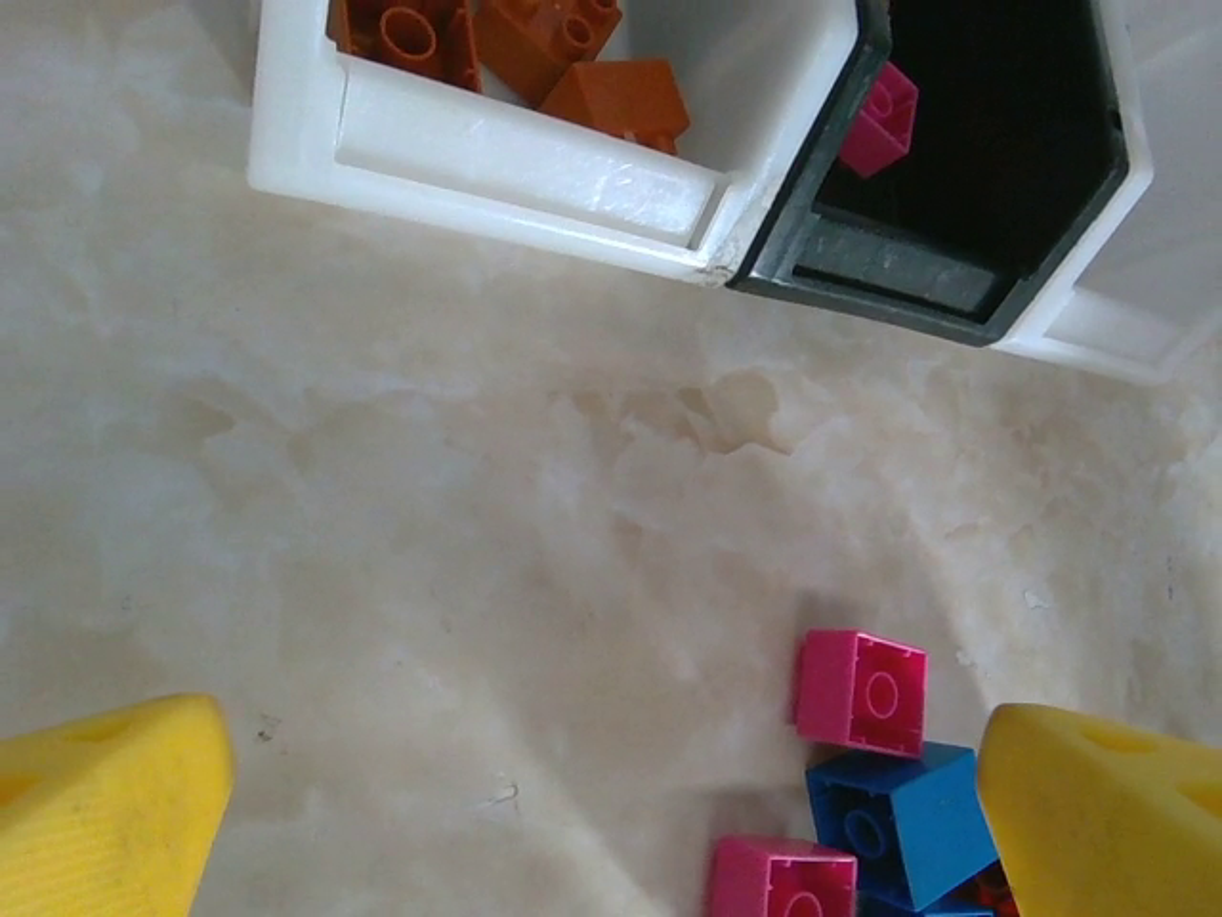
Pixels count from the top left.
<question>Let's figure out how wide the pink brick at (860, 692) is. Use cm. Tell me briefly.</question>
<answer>3.7 centimetres wide.</answer>
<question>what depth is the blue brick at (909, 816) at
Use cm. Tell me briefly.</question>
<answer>The camera is 20.0 centimetres from the blue brick at (909, 816).</answer>
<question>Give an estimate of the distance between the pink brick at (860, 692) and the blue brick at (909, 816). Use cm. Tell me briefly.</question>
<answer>They're about 3.4 centimetres apart.</answer>
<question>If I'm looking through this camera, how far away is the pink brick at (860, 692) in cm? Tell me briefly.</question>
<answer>I'd say 21.5 centimetres.</answer>
